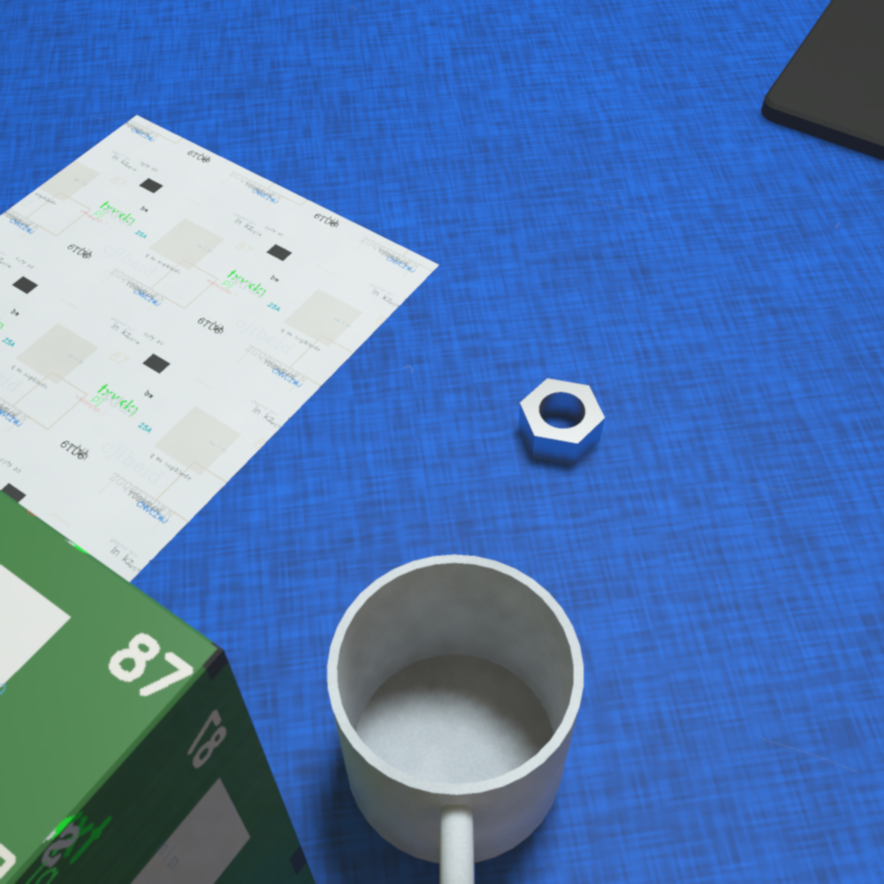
Tell me which of the nut located at (565, 405) and the point at (711, 17) sits nearer to the lens.
[A] the nut located at (565, 405)
[B] the point at (711, 17)
-> A
Could you figure out which of the point at (836, 21) and the point at (679, 803) is farther away?
[A] the point at (679, 803)
[B] the point at (836, 21)
-> B
What's nearer the camera in this picture, the point at (301, 843) or the point at (227, 788)?
[A] the point at (227, 788)
[B] the point at (301, 843)
-> A
Quick one: depth of the point at (454, 500)?
[A] 21.2 cm
[B] 9.7 cm
[C] 46.2 cm
[D] 4.5 cm
-> C
I want to know how far the point at (279, 218) is from the camera.
[A] 56.4 cm
[B] 32.8 cm
[C] 97.1 cm
-> A
How far off is the nut located at (565, 405) from the point at (301, 843)?
[A] 10.2 cm
[B] 21.5 cm
[C] 4.8 cm
[D] 45.3 cm
-> B
